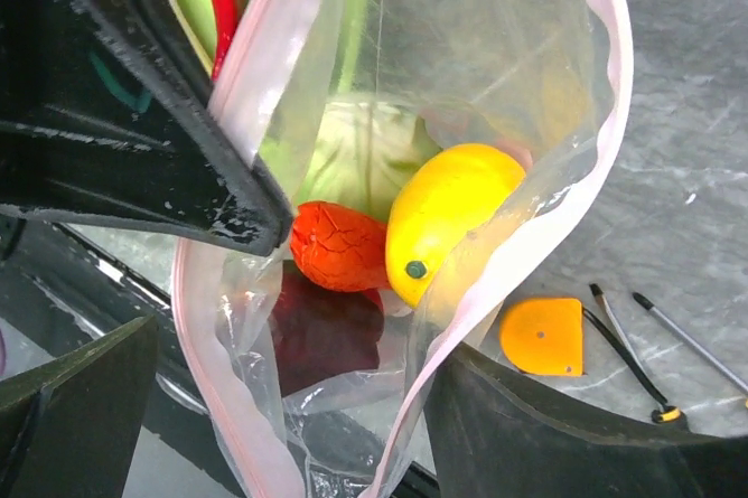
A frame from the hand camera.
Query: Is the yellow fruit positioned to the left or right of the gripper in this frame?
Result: right
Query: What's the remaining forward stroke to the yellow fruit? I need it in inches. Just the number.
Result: 2.7
